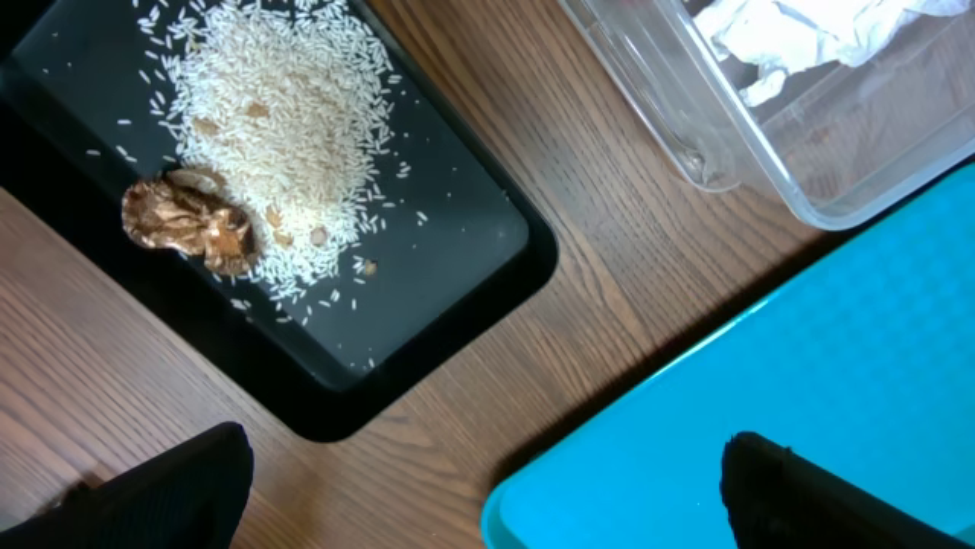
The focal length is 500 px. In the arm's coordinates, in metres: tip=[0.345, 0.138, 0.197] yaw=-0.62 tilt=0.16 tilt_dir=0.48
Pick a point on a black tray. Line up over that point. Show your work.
Black tray: pixel (465, 266)
Spot straight below the gripper: (464, 226)
Error right in the picture ~ 0.000 m
Error up in the picture ~ -0.024 m
Picture right, in the arm's axes = (cos(yaw), sin(yaw)) = (cos(-0.62), sin(-0.62)) = (0.814, -0.581)
Picture up, in the arm's axes = (-sin(yaw), cos(yaw)) = (0.581, 0.814)
Move = error right * picture right + error up * picture up = 0.000 * (0.814, -0.581) + (-0.024) * (0.581, 0.814) = (-0.014, -0.020) m
Goal = tip + move = (0.345, 0.138) + (-0.014, -0.020) = (0.331, 0.118) m
Distance to move = sqrt((-0.014)**2 + (-0.020)**2) = 0.024 m
Lined up already (within 0.02 m)? 0.024 >= 0.02, so no
